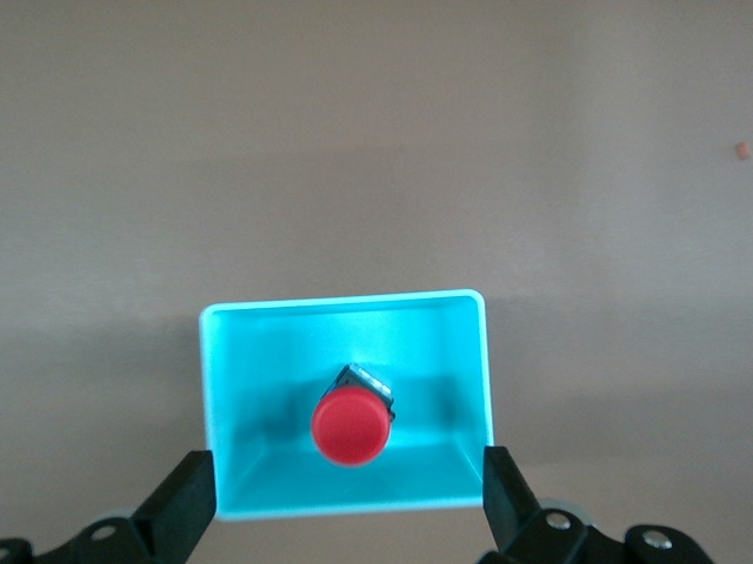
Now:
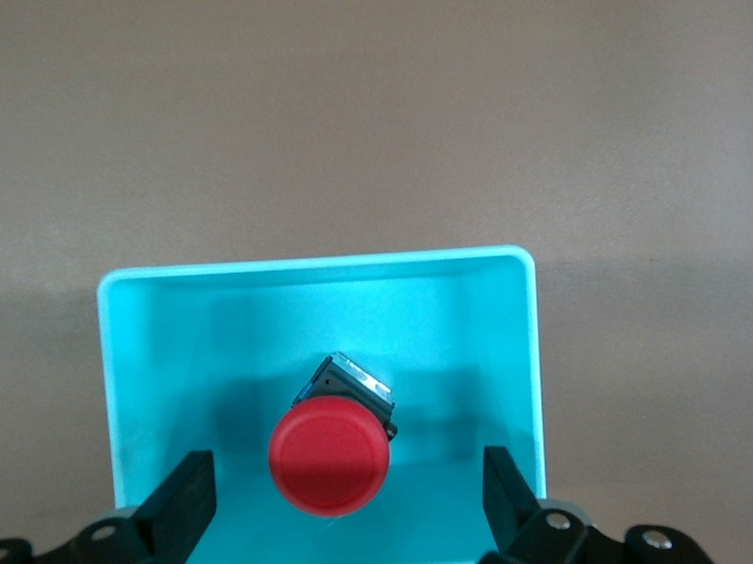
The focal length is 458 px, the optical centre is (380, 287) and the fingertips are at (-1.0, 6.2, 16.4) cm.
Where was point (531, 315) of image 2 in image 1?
[482, 338]
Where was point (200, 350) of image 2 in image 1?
[255, 361]
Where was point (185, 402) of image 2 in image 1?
[246, 398]
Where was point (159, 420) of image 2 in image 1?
[231, 409]
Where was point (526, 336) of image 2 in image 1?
[479, 353]
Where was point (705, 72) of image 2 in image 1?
[616, 161]
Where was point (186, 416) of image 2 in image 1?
[246, 407]
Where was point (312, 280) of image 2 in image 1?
[336, 311]
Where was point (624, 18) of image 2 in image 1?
[557, 123]
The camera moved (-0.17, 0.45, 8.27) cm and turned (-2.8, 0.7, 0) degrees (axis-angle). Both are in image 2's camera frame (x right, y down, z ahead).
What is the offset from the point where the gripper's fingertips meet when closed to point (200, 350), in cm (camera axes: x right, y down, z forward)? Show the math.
Match in image 1: (255, 361)
Lens distortion: small
Corrected for the turn = (255, 361) rotated by (2.8, -0.7, 0) degrees = (250, 338)
Shift in x = 250 - 200 = 50 px
Pixels from centre = 250 - 380 = -130 px
Depth = (focal length · move right - pixels from centre · move ahead) / shift = (458 · (-0.17) - (-130) · 8.27) / 50 = (-77.86 - (-1075.1)) / 50 = 997.24 / 50 = 19.9 cm
Right of the camera = (x - centre x) · depth / focal length = (200 - 380) · 19.9 / 458 = -7.8 cm
Down from the camera = (y - centre y) · depth / focal length = (350 - 287) · 19.9 / 458 = 2.7 cm
Offset = (right, down, depth) - fingertips = (-7.8, 2.7, 19.9) - (-1.0, 6.2, 16.4) = (-6.8, -3.5, 3.5) cm
Between the fingers? no
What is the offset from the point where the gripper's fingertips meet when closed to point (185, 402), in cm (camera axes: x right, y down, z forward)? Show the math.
Match in image 1: (246, 398)
Lens distortion: small
Corrected for the turn = (246, 398) rotated by (2.8, -0.7, 0) degrees = (241, 375)
Shift in x = 241 - 185 = 56 px
Pixels from centre = 241 - 380 = -139 px
Depth = (focal length · move right - pixels from centre · move ahead) / shift = (458 · (-0.17) - (-139) · 8.27) / 56 = (-77.86 - (-1149.53)) / 56 = 1071.67 / 56 = 19.1 cm
Right of the camera = (x - centre x) · depth / focal length = (185 - 380) · 19.1 / 458 = -8.1 cm
Down from the camera = (y - centre y) · depth / focal length = (402 - 287) · 19.1 / 458 = 4.8 cm
Offset = (right, down, depth) - fingertips = (-8.1, 4.8, 19.1) - (-1.0, 6.2, 16.4) = (-7.1, -1.4, 2.7) cm
Between the fingers? no
